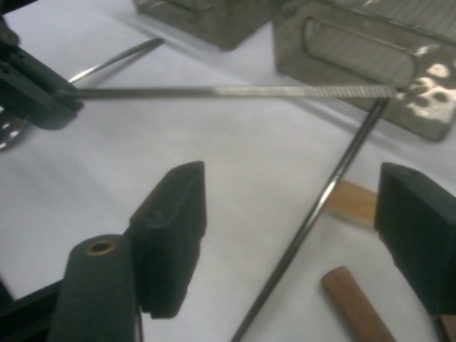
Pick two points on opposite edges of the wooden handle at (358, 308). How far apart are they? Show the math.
True size ≈ 1.5 cm
Endpoints: (344, 318), (369, 301)
Size in the image = √((369 - 344)² + (318 - 301)²) = 30 px
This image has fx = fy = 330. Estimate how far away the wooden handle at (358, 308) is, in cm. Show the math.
Distance from the camera = focal length × true size / size in the image = 330 × 1.5 / 30 = 16.5 cm
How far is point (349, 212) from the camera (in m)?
0.193
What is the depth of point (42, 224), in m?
0.211
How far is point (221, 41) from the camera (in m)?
0.305
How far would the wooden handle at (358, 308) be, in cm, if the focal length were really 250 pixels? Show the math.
Distance from the camera = focal length × true size / size in the image = 250 × 1.5 / 30 = 12.5 cm
